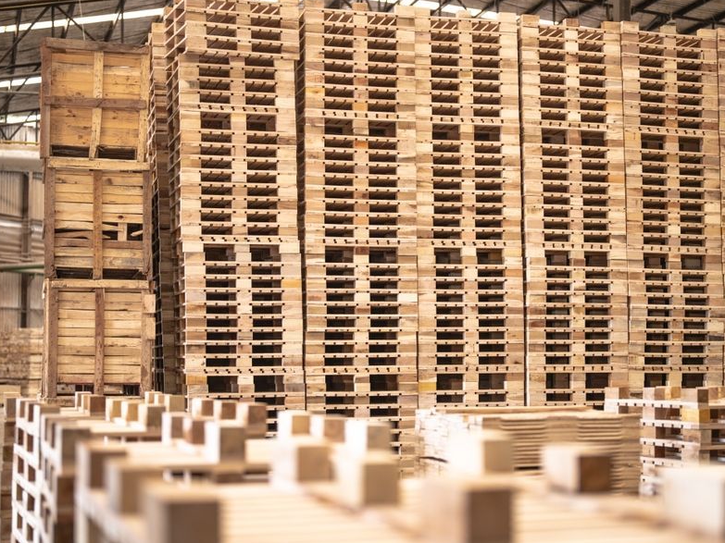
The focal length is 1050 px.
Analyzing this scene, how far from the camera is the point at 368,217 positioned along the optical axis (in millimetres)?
10055

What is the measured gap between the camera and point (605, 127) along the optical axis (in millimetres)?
10784

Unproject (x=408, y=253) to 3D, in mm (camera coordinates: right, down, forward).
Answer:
(444, -168, 10075)

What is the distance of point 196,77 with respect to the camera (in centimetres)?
976

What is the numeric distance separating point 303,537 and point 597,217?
352 inches

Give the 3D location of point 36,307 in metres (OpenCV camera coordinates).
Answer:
(-9.80, 1.09, 31.80)

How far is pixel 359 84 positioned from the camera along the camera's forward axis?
10.2 m

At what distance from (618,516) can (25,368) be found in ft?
76.3

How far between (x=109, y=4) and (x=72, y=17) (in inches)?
31.6

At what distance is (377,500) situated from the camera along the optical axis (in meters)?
2.55

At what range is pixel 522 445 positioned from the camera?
21.6 feet

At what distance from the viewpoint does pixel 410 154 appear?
10.1 meters

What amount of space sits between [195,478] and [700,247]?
28.1 ft

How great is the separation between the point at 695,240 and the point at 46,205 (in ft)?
21.6

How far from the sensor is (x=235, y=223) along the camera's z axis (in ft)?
31.8

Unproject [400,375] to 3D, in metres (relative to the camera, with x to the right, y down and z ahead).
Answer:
(0.36, 0.98, 9.94)

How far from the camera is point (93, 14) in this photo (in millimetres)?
22110

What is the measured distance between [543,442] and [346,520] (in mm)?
4391
